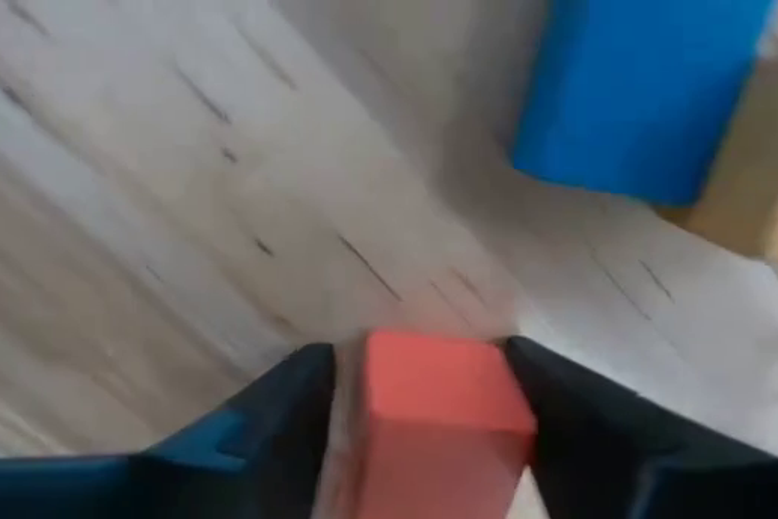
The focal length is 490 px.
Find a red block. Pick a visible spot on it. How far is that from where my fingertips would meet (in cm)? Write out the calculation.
Where the fingertips would meet: at (426, 355), depth ≈ 10.9 cm
Red block: at (438, 408), depth ≈ 8.5 cm
Ahead = object depth - fingertip depth = 8.5 - 10.9 = -2.4 cm
Right of the fingertips ≈ 0.0 cm
Down from the fingertips ≈ 0.5 cm
Distance = sqrt(ahead^2 + right^2 + down^2) = sqrt((-2.4)^2 + 0.0^2 + 0.5^2) = 2.5 cm
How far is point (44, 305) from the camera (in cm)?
10.1
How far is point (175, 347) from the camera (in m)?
0.106
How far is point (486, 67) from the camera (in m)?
0.088
